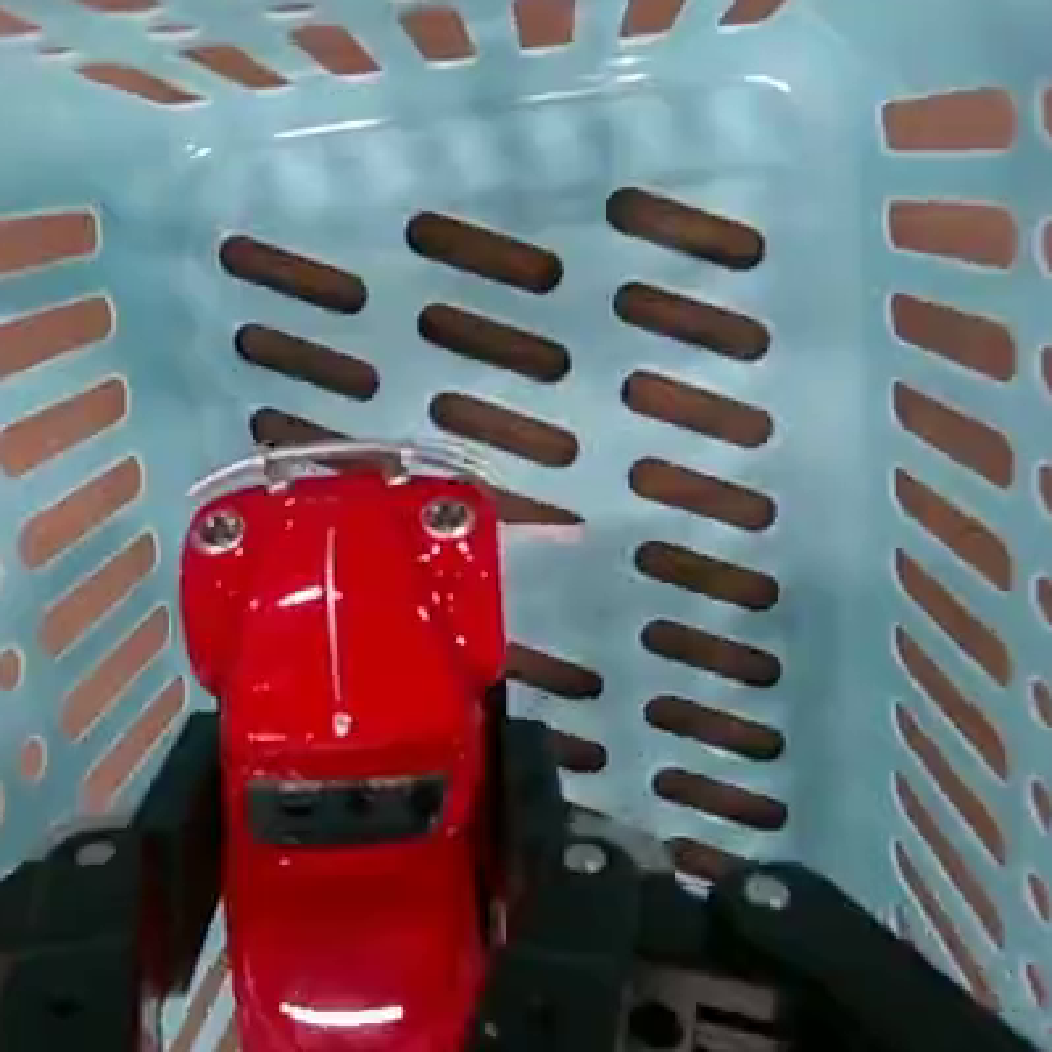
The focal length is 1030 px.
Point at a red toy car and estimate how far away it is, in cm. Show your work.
Pixel: (346, 660)
Opposite edges: (220, 748), (494, 748)
Span in the image = 494 − 220 = 274 px
Actual span ≈ 3.5 cm
Distance from the camera = focal length × actual span / span in the image = 1030 × 3.5 / 274 = 13.2 cm
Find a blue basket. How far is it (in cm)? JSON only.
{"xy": [710, 185], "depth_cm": 23.3}
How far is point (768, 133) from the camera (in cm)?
22.7
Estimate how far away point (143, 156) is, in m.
0.233
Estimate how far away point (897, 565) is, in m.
0.234
